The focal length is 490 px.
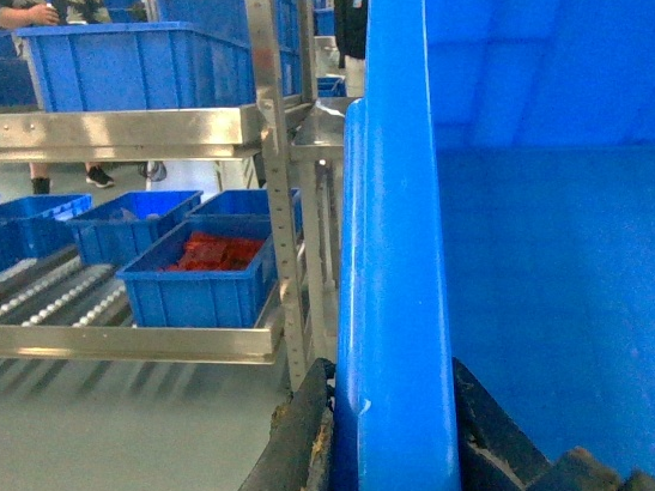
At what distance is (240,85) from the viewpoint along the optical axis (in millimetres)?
1215

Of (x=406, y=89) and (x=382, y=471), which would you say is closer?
(x=382, y=471)

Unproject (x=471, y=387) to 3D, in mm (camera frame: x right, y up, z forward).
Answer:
(25, -25, 82)

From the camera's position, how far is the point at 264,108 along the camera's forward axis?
1.088 meters

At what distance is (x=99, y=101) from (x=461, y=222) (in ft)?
3.166

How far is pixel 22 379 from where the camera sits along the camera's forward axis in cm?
166.5

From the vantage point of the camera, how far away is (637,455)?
0.203 metres

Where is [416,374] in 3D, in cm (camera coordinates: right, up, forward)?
(1.4, -2.1, 7.7)

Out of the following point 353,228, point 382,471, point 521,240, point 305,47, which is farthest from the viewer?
point 305,47

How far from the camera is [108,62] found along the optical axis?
3.245ft

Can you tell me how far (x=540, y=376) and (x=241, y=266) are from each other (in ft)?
4.386

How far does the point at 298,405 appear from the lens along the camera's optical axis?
0.080m

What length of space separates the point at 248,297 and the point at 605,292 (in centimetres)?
106.2

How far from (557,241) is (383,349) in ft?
0.711

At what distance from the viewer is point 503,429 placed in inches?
2.83

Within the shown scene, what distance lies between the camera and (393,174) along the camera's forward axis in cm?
9.8

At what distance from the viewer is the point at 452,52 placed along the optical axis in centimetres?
24.4

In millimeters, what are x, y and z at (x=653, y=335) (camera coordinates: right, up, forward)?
(163, -45, 233)

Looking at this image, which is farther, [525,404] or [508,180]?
[508,180]

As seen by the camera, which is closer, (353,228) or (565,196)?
(353,228)

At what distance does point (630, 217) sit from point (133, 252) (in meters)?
1.768

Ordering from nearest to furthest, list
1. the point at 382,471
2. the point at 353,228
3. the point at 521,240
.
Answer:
the point at 382,471, the point at 353,228, the point at 521,240

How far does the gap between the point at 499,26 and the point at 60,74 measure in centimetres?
102.9
